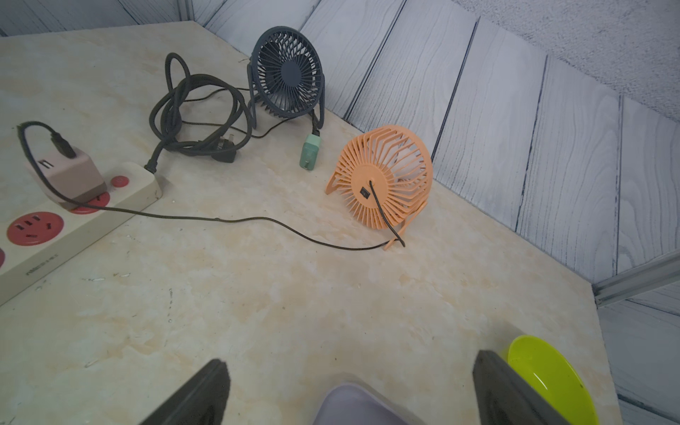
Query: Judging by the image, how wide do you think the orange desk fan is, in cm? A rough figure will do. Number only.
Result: 14
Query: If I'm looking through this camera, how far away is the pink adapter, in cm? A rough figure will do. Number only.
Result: 22
